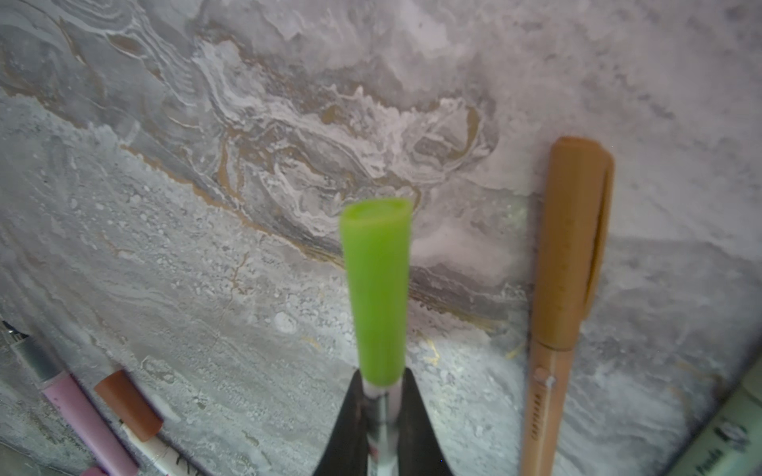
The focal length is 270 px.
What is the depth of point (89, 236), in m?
0.130
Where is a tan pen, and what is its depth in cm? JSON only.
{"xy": [580, 169], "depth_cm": 6.8}
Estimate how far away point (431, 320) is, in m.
0.103
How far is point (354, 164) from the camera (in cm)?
9.2
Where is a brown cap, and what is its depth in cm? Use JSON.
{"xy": [117, 390], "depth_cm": 15.1}
